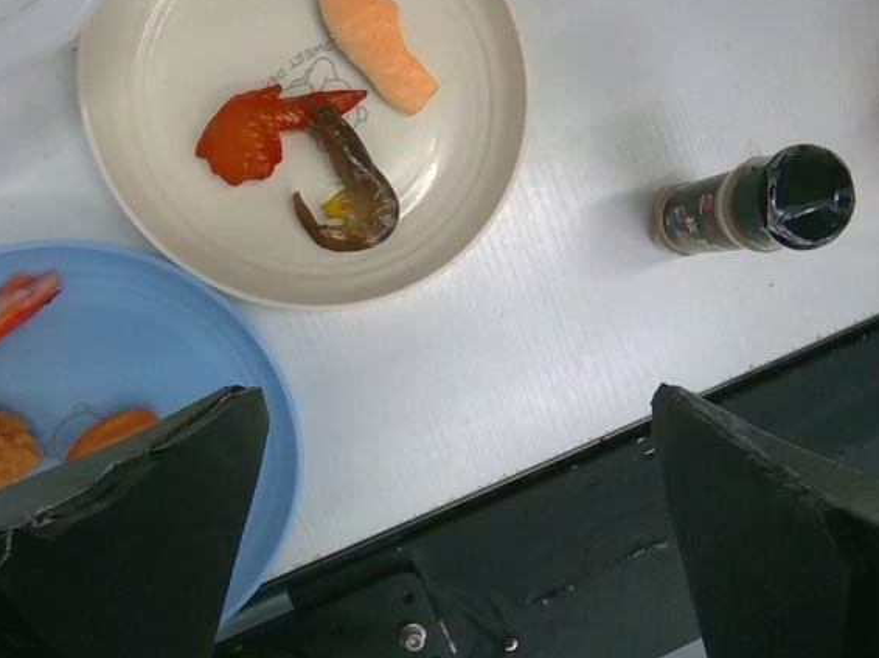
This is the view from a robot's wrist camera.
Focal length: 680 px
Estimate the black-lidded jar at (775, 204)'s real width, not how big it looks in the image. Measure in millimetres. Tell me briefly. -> Around 37 millimetres across.
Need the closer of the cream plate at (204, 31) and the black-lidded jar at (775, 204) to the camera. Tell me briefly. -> The black-lidded jar, by the look of it.
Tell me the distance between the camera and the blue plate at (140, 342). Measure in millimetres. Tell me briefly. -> 316 millimetres from the camera.
